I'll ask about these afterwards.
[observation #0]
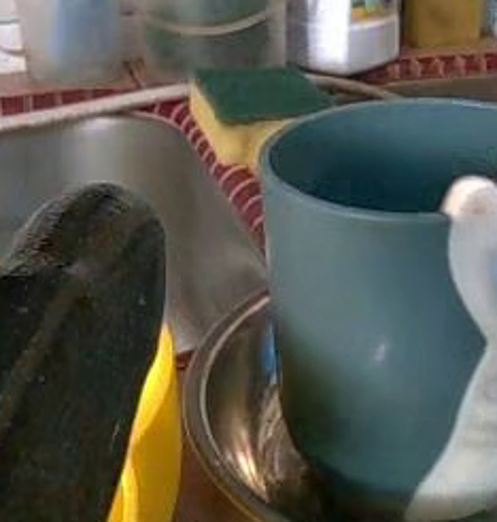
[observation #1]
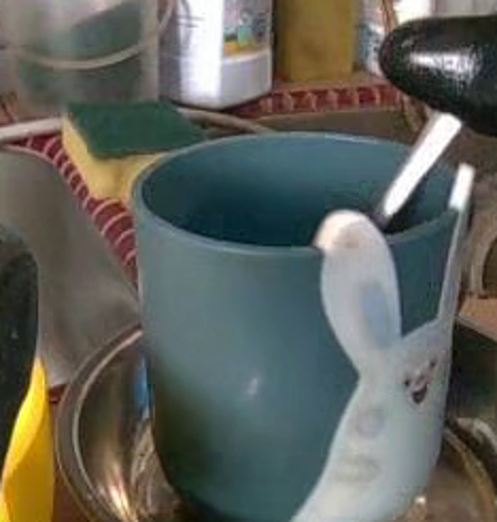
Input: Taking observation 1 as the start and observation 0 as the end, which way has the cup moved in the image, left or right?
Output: Right.
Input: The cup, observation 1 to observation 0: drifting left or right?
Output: Right.
